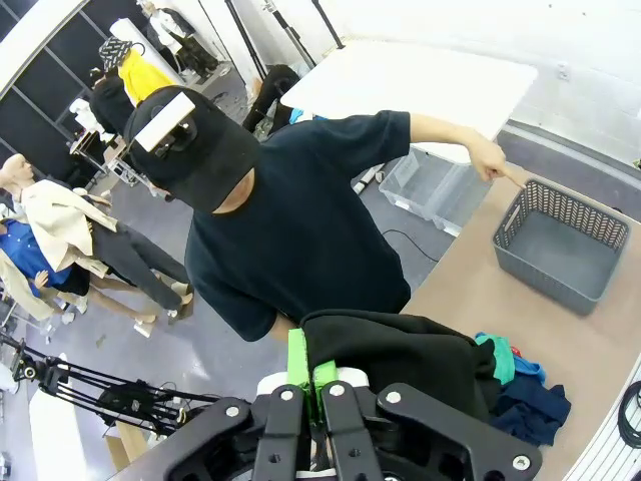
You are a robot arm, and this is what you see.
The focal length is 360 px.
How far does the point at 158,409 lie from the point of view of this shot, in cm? 134.0 cm
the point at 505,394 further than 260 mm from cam yes
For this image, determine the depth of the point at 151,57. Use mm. 4876 mm
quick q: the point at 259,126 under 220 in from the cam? yes
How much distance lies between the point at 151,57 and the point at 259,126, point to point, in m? 3.486 m
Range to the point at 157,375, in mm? 2454 mm
